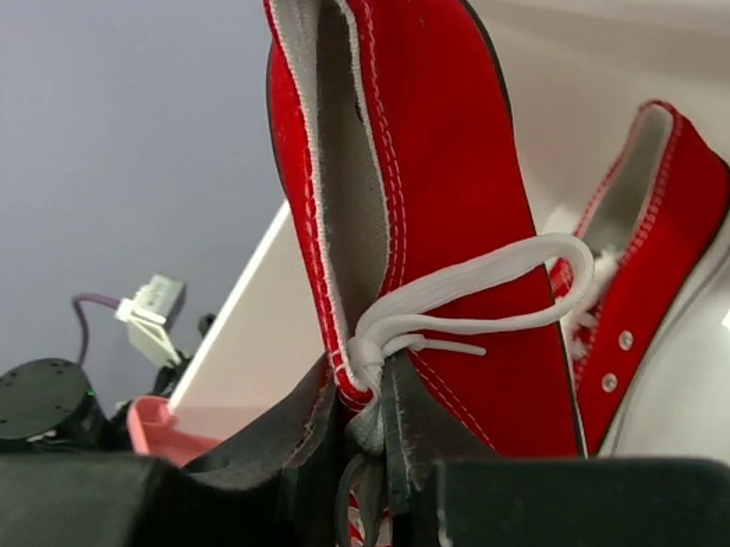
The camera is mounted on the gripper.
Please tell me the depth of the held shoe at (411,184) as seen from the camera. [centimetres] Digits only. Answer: 14.1
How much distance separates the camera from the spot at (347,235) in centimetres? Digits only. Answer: 13.5
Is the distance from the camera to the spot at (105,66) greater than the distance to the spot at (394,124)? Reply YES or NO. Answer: YES
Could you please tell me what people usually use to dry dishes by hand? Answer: A tea towel
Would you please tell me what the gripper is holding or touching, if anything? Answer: It is gripping the white lace of a red shoe.
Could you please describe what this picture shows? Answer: A close-up view from a gripper shows red canvas shoes with white stitching near a white surface, with a grey-blue background and some cables and a dark round device off to the left.
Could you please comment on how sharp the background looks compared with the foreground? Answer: The background on the left looks soft and blurry, while the stitching in the foreground is fairly clear.
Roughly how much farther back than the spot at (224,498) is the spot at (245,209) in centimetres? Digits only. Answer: 62.1
